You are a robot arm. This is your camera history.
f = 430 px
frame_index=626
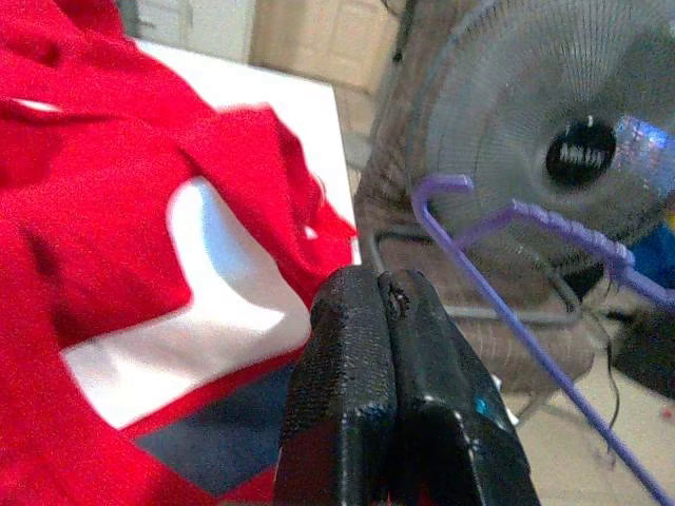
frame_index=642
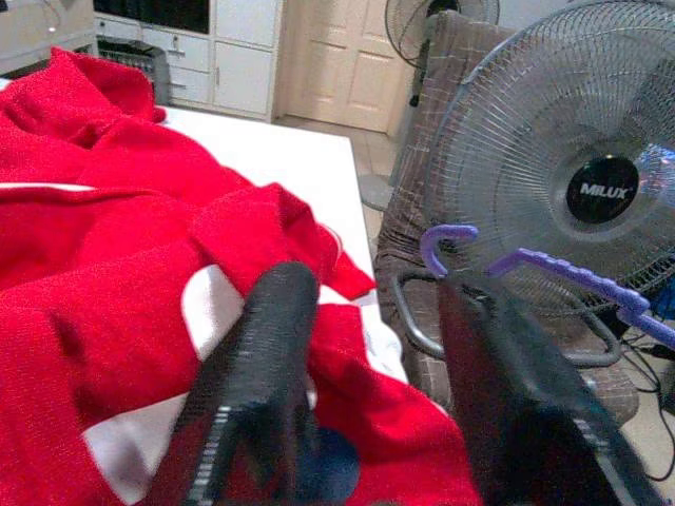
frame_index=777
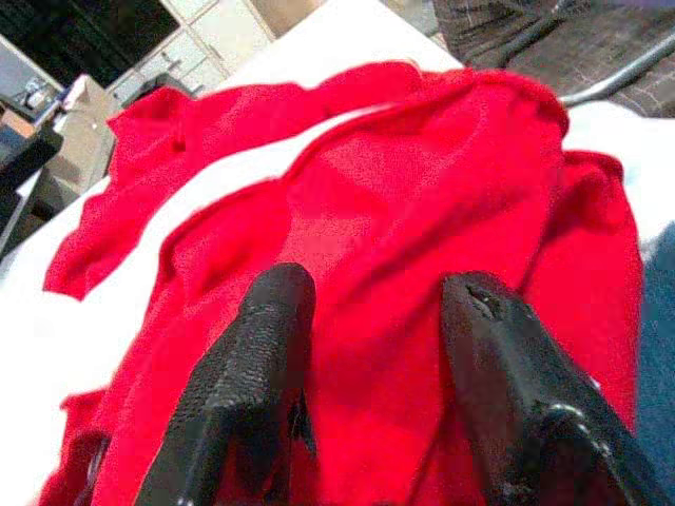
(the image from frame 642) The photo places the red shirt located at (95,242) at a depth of 19.2 cm.
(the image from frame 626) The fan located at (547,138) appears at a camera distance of 58.3 cm.
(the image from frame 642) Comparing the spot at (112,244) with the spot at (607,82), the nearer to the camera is the spot at (112,244).
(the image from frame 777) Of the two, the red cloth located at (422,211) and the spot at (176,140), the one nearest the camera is the red cloth located at (422,211).
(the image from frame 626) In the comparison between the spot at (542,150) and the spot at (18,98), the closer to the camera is the spot at (18,98).
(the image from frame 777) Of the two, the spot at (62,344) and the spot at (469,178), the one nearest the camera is the spot at (469,178).
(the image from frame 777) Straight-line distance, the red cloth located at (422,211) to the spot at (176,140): 26.8 cm.
